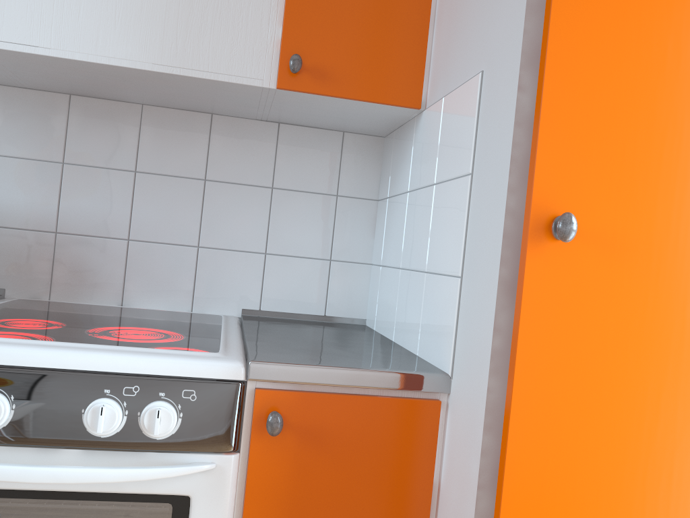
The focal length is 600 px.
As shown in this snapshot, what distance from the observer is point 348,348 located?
126 cm

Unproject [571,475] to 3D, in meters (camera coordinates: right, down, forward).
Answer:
(0.34, 0.31, 0.83)

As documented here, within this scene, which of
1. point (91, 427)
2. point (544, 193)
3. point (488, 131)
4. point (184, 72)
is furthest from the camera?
point (184, 72)

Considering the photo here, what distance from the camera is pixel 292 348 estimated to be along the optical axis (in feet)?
3.90

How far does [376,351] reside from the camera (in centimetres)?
125

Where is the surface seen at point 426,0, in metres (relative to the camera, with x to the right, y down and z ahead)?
(0.23, -0.58, 1.38)

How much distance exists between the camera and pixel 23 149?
1.58 m

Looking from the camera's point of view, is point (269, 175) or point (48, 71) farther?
point (269, 175)

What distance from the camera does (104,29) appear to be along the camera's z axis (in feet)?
4.19

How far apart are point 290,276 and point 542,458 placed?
984 mm

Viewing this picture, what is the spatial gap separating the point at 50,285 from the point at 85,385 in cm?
73

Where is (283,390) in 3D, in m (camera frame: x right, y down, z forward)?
(-0.08, 0.24, 1.03)

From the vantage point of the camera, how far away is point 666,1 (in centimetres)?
84

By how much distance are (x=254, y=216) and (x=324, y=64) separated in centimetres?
51

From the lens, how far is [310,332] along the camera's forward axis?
146cm

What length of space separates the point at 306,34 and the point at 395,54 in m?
0.21

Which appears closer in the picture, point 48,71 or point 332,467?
point 332,467

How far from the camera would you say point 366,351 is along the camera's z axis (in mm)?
1249

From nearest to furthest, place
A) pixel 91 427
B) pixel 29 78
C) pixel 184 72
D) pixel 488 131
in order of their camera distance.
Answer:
1. pixel 91 427
2. pixel 488 131
3. pixel 184 72
4. pixel 29 78

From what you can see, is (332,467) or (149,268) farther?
(149,268)

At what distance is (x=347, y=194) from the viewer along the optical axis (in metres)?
1.72

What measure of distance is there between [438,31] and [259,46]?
0.41m

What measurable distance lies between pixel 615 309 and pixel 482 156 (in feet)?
1.15
